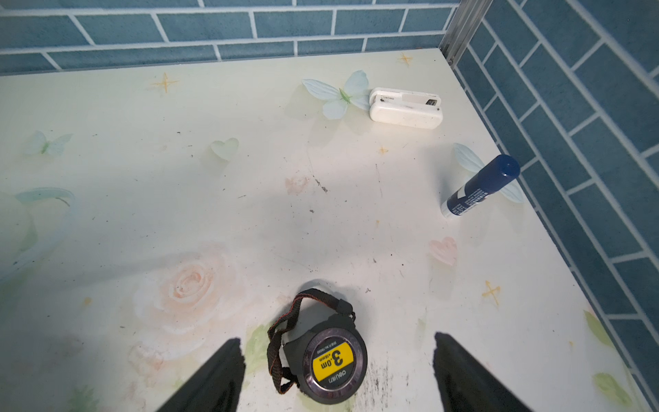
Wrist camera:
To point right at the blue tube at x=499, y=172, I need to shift 157 millimetres right and 23 millimetres up.
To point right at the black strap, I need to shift 47 millimetres left and 116 millimetres down.
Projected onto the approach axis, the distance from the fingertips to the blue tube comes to 152 millimetres.
